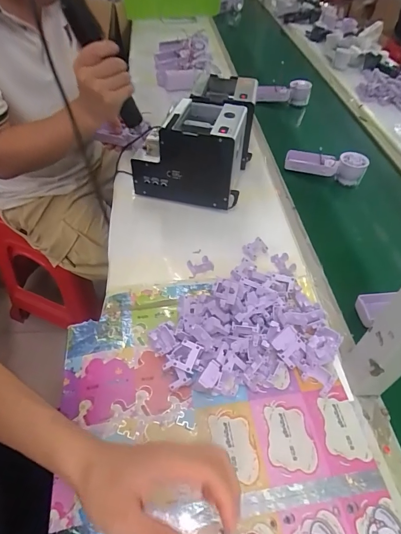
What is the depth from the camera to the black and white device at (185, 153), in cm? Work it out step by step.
Opposite edges: (130, 160), (239, 175)
Physical size parallel to the image plane ≈ 21.1 cm
Size in pixels = sqrt((239 - 130)^2 + (175 - 160)^2) = 110 px
Focal length ≈ 350 px
Depth = focal length * physical size / size in pixels = 350 * 21.1 / 110 = 67.1 cm
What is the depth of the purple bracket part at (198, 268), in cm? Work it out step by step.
Opposite edges: (189, 270), (212, 262)
Physical size parallel to the image plane ≈ 3.9 cm
Size in pixels = sqrt((212 - 189)^2 + (270 - 262)^2) = 24 px
Depth = focal length * physical size / size in pixels = 350 * 3.9 / 24 = 56.9 cm
